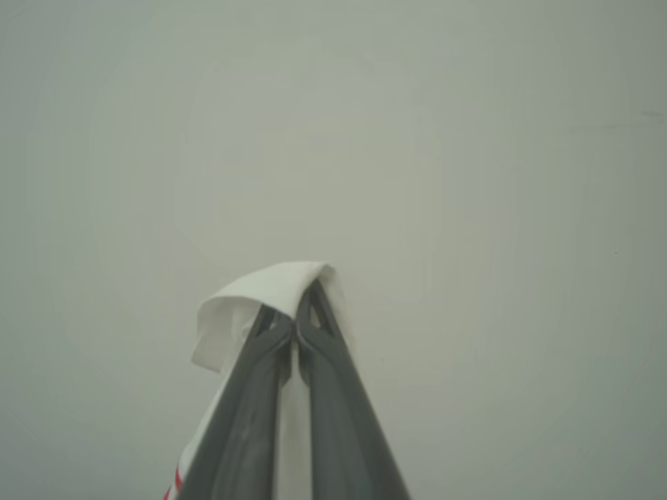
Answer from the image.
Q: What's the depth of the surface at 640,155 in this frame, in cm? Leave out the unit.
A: 37.0
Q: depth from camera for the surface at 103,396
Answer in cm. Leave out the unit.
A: 50.6
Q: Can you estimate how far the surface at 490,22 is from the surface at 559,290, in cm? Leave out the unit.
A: 29.9
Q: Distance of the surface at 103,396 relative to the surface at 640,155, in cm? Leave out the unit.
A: 77.4
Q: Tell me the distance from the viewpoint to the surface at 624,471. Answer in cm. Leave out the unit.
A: 36.2
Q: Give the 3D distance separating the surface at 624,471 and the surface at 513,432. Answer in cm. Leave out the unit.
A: 11.6
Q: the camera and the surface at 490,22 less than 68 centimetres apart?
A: Yes
